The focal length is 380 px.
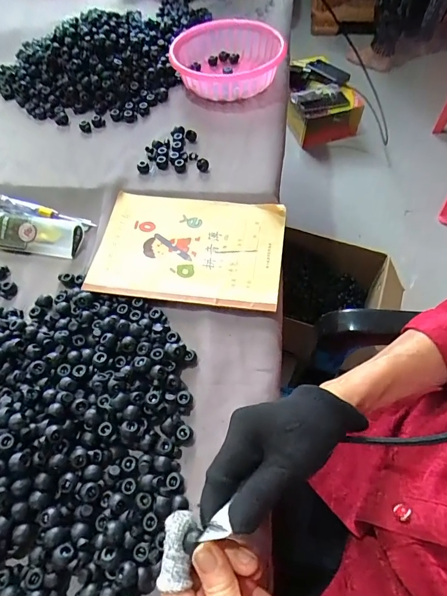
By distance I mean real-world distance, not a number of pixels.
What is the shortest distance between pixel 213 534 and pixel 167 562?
36 millimetres

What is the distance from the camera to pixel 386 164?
130.2 centimetres

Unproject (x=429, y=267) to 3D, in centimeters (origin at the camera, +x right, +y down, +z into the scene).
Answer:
(72.6, -10.7, 135.0)

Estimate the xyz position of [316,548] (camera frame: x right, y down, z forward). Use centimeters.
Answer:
(9.2, 24.9, 37.9)

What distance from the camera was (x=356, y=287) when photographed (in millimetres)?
950

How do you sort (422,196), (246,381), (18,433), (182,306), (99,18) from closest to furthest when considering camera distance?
(18,433) → (246,381) → (182,306) → (99,18) → (422,196)

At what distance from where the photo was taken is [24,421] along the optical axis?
313 mm

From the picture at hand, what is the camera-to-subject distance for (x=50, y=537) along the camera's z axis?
0.283 meters

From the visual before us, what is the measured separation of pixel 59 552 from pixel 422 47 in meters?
2.138

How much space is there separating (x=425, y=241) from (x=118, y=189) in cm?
113.6

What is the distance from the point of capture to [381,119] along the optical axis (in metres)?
1.289

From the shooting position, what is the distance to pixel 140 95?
0.586m

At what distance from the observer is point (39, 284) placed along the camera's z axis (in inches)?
17.08

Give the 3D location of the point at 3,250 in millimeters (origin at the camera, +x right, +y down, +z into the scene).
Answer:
(-269, -58, 467)

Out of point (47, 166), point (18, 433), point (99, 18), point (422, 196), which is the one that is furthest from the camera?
point (422, 196)

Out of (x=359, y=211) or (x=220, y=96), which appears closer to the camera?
(x=220, y=96)

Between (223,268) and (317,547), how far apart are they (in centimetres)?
29.9

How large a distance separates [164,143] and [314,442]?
43.0 cm

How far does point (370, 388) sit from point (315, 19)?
1.609 m

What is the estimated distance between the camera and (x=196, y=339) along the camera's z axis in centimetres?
39.5

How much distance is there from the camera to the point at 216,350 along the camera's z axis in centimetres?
38.5

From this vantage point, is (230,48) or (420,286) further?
(420,286)

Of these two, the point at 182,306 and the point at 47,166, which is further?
the point at 47,166
